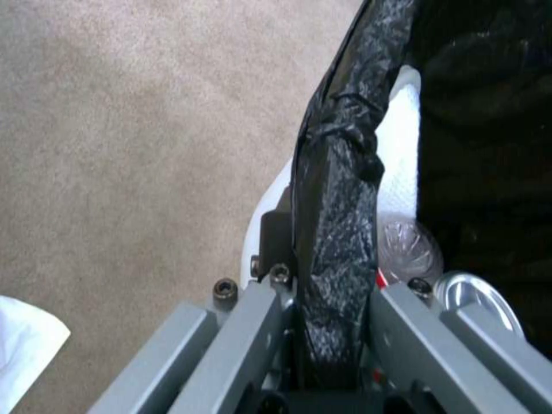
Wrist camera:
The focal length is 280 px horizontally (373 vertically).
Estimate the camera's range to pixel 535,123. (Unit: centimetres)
Around 16.8 centimetres.

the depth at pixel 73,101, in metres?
Pixel 73,101 sits about 0.509 metres away.

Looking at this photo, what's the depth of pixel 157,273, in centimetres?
I'd estimate 48.4 centimetres.

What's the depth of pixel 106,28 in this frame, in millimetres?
594 millimetres, roughly.

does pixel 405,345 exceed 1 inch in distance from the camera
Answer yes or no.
yes

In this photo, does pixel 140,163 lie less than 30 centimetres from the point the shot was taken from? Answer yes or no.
no

